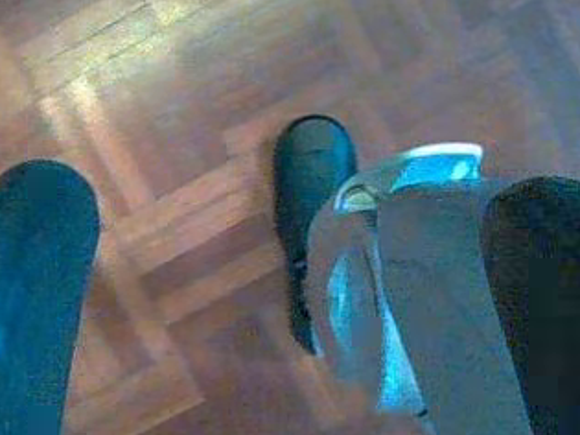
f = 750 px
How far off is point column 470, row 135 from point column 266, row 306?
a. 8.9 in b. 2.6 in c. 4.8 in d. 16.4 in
a
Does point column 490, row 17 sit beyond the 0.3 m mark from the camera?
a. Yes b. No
a
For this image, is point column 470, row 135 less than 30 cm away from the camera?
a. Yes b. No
b
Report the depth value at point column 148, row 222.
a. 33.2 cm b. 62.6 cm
b
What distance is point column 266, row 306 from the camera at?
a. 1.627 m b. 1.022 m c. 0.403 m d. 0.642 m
d
